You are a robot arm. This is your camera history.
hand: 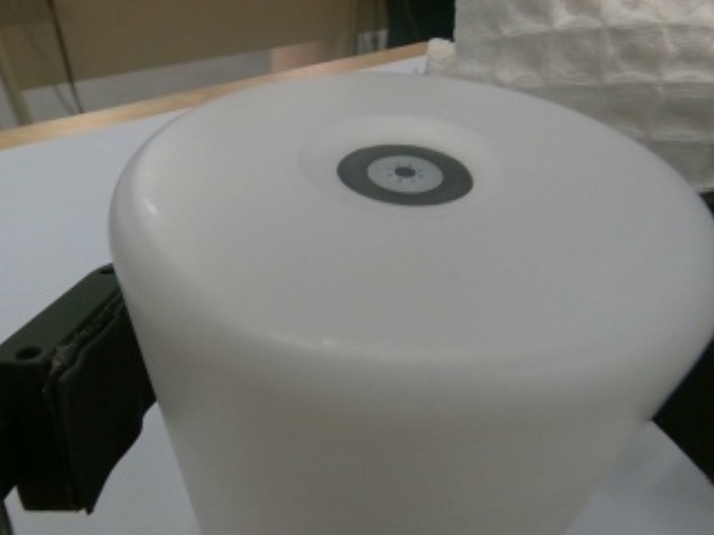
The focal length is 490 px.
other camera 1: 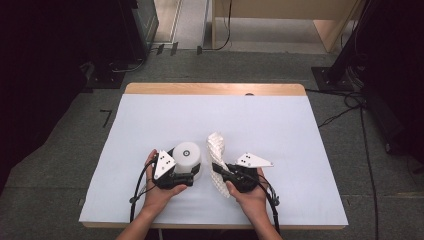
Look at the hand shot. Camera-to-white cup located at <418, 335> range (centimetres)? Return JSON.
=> {"estimate_cm": 4.7}
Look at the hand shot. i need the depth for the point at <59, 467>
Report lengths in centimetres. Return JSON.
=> {"estimate_cm": 6.7}
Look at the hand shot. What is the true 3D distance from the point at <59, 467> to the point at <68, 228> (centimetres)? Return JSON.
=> {"estimate_cm": 22.5}
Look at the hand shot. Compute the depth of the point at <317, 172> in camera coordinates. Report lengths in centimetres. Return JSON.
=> {"estimate_cm": 6.4}
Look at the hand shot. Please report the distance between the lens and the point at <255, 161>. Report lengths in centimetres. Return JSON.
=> {"estimate_cm": 6.4}
